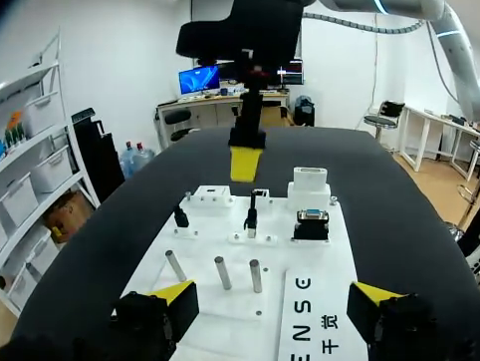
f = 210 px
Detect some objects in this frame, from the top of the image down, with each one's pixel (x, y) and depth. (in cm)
1. computer monitor: [202, 78], 247.1 cm
2. white desk: [283, 99], 212.5 cm
3. black stool: [173, 118], 192.9 cm
4. water bottle: [142, 157], 167.8 cm
5. water bottle: [125, 160], 162.5 cm
6. white connector block: [310, 189], 28.3 cm
7. black connector: [181, 219], 24.9 cm
8. metal peg: [170, 255], 17.6 cm
9. metal peg: [219, 261], 17.6 cm
10. metal peg: [254, 264], 16.9 cm

